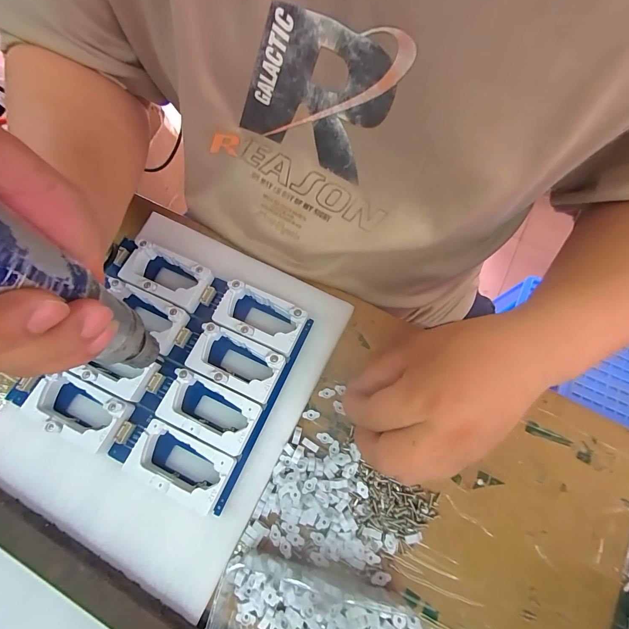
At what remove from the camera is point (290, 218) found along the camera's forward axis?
274 millimetres

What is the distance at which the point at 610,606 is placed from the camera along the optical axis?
8.69 inches

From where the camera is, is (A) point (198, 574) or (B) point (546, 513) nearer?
(A) point (198, 574)

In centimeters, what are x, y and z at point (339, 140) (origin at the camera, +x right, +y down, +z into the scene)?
(1.6, -11.9, 23.1)

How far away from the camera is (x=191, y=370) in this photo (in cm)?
23.8

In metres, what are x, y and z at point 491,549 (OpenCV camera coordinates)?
(0.127, 0.171, 0.231)

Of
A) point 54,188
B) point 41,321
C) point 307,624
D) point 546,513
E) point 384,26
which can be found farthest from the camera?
point 546,513

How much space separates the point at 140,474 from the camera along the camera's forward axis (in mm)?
210

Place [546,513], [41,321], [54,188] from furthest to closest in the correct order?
1. [546,513]
2. [54,188]
3. [41,321]

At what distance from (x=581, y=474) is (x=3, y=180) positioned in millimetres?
387

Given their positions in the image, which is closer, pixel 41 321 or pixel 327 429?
pixel 41 321

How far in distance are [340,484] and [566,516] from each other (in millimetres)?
171

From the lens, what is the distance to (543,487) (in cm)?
25.0

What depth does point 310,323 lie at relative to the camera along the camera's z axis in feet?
0.89

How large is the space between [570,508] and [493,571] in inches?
2.98

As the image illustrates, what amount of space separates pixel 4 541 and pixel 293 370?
0.722 ft

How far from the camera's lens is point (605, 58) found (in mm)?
153

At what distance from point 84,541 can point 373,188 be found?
0.32m

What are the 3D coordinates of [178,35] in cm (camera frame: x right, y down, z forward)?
(-8.0, -16.1, 19.3)

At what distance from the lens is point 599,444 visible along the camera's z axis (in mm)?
257

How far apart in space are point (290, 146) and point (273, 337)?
0.475 ft

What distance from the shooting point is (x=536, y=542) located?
234 millimetres

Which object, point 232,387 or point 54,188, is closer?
point 54,188
